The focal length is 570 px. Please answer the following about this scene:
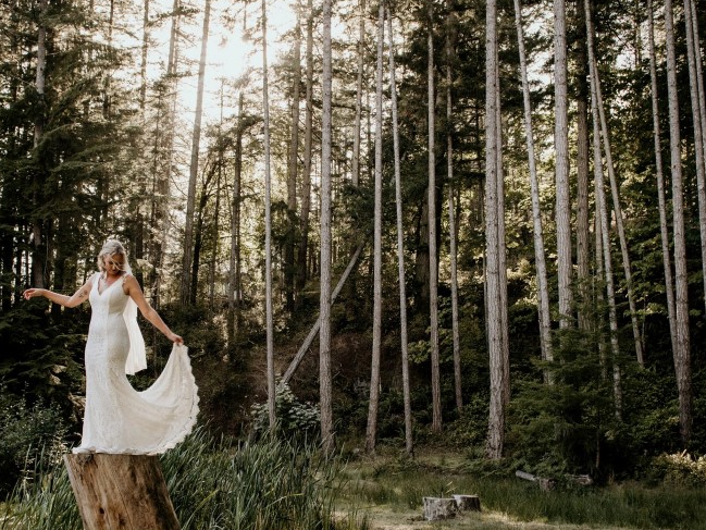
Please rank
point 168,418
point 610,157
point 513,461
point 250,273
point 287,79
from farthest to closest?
1. point 250,273
2. point 287,79
3. point 610,157
4. point 513,461
5. point 168,418

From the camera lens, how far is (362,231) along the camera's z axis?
18967mm

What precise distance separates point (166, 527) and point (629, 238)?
61.5ft

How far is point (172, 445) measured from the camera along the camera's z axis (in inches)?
147

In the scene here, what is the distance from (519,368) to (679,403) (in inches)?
232

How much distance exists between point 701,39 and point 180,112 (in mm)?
17522

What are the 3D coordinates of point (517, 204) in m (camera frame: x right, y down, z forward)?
(6.21, -2.25, 23.01)

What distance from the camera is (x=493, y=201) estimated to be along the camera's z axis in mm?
13541

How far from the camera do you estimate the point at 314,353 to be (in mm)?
19930

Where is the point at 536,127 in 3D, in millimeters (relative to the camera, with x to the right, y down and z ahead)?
(6421, -4779, 21573)

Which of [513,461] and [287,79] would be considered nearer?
[513,461]

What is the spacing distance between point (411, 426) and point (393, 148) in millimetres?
8106

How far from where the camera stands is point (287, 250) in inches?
894

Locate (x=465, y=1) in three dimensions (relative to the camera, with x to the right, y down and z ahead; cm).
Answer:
(297, -715, 1673)

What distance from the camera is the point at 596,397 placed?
9.19 meters

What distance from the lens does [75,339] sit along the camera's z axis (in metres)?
13.4

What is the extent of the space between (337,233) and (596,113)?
1189 centimetres

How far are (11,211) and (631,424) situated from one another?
1583 cm

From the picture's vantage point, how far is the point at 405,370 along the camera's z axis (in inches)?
591

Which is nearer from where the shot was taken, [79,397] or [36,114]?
[79,397]

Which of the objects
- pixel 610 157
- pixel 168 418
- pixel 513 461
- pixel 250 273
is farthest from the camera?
pixel 250 273

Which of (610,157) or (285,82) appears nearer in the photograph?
(610,157)

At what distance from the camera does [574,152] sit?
22.1 metres
